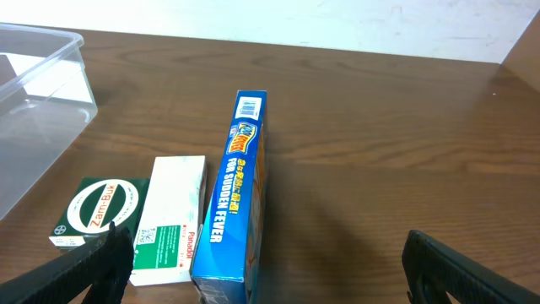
Query: Which one's closer to my fingers, the dark green box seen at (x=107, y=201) or the container seen at (x=47, y=104)?
Result: The dark green box — that one's closer.
